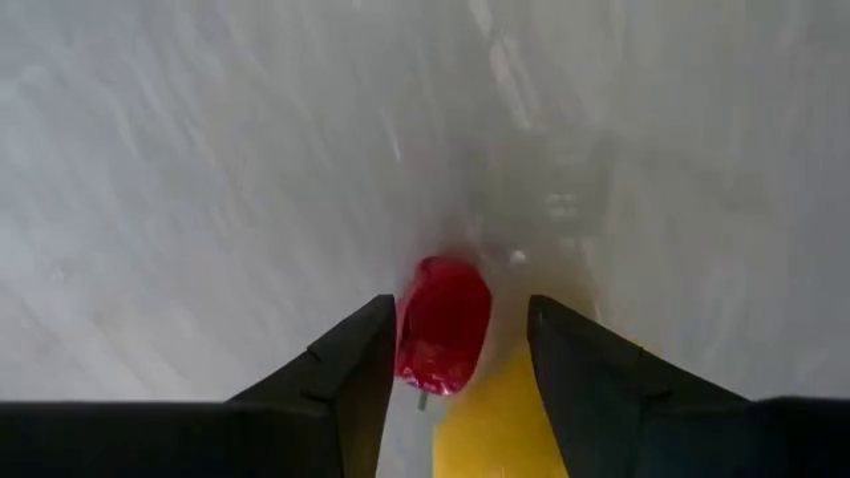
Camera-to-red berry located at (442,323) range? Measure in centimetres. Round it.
11
